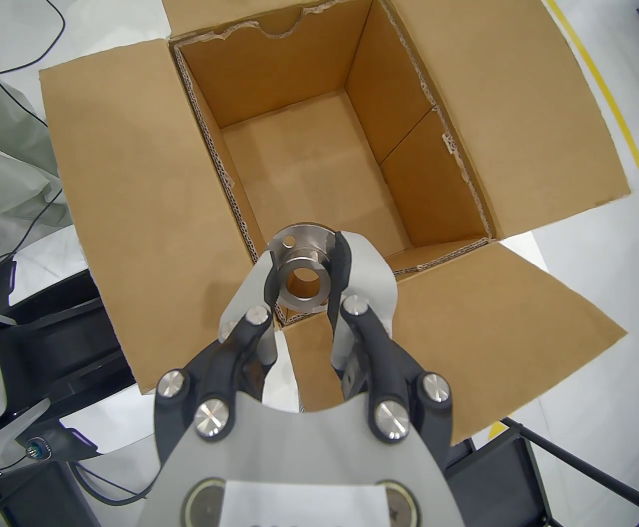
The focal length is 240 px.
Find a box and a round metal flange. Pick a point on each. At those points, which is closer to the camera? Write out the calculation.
Box: pixel (438, 131), depth ~ 24.7 cm
Round metal flange: pixel (302, 246), depth ~ 12.9 cm
Compare the depths: 12.9 < 24.7
Answer: round metal flange
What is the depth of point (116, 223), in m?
0.189
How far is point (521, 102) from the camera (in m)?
0.202
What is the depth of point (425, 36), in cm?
22.7
